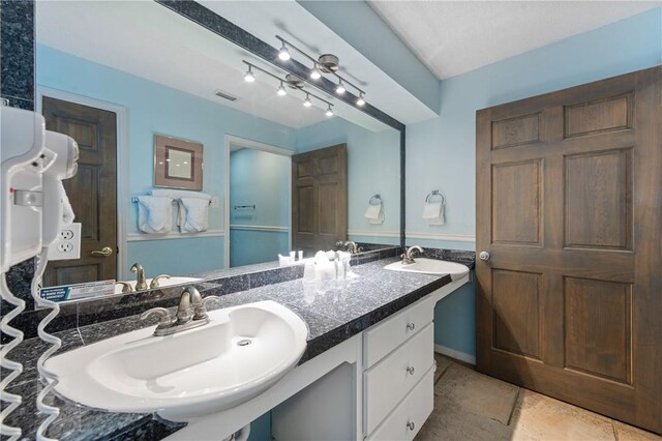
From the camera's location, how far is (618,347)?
5.02 ft

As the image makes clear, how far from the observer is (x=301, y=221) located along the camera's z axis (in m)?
1.74

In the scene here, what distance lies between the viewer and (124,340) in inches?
29.2

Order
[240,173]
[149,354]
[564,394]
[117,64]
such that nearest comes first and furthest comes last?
[149,354] → [117,64] → [240,173] → [564,394]

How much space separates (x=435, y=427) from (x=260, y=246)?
1.40 metres

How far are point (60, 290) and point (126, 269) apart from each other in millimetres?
179

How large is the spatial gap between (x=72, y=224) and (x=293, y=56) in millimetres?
1182

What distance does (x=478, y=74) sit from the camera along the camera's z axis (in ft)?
6.78

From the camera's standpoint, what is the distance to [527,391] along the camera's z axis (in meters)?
1.79

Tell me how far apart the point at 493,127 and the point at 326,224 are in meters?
1.36

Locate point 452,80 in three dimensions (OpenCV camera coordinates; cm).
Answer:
(97, -112, 218)

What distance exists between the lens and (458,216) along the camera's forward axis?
215cm

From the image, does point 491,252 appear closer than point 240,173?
No

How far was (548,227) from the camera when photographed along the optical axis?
1.72 meters

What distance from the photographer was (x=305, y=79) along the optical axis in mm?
1531

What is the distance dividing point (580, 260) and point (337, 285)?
4.84ft

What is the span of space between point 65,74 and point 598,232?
2.54 meters

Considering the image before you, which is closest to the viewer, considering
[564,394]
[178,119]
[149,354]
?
[149,354]

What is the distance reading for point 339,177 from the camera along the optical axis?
6.66 feet

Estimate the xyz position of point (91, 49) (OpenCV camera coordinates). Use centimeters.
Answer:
(-78, -56, 89)

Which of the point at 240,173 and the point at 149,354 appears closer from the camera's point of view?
the point at 149,354

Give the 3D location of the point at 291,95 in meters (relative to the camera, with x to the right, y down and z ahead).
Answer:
(-0.23, -0.73, 1.58)

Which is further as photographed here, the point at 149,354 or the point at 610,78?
the point at 610,78
